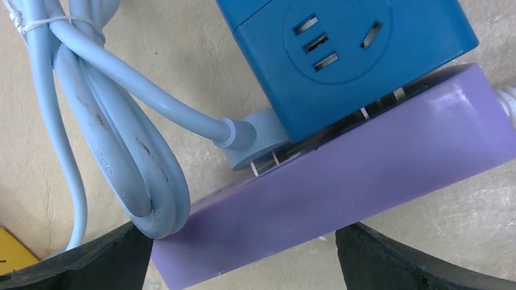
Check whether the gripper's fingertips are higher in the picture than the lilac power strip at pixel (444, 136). No.
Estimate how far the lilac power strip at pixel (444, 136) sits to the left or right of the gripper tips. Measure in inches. 2.5 inches to the right.
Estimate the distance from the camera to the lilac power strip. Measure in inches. 3.9 inches.
